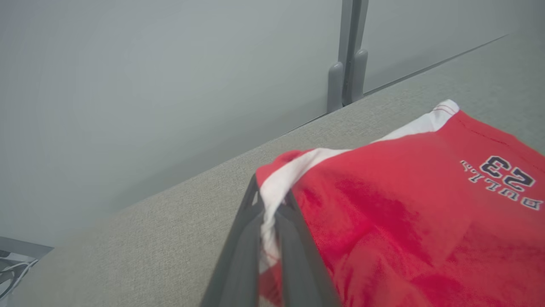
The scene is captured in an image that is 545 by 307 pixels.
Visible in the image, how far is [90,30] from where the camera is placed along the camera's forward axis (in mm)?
265

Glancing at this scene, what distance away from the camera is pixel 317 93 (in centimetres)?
52.1

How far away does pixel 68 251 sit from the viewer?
0.248 metres

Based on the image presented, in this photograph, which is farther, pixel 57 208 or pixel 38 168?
pixel 57 208

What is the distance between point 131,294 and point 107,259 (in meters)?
0.058

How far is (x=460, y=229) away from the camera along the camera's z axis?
0.162m

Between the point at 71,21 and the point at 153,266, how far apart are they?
313 millimetres

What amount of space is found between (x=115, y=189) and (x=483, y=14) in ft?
3.414

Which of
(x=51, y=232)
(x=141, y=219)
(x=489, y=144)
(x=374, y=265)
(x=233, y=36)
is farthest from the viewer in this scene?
(x=51, y=232)

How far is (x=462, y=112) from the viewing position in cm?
23.9

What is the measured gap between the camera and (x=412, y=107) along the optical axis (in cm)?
26.7

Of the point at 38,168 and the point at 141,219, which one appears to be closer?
the point at 141,219

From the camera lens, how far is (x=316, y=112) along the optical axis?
22.57 inches

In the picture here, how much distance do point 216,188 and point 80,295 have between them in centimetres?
17.7

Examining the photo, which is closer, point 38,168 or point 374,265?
point 374,265

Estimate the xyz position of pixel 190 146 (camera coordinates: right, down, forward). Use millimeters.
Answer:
(-186, -5, 483)

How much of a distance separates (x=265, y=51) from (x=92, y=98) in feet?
0.980

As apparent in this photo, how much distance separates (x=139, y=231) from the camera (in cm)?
24.3

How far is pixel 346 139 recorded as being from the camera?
10.14 inches

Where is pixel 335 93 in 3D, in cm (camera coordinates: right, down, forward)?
(16.5, -14.3, 53.9)

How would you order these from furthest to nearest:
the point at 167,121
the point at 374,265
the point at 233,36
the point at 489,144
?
the point at 167,121 → the point at 233,36 → the point at 489,144 → the point at 374,265

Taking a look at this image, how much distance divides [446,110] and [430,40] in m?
0.438

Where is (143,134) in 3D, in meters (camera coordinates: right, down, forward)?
(-0.252, -0.028, 0.413)
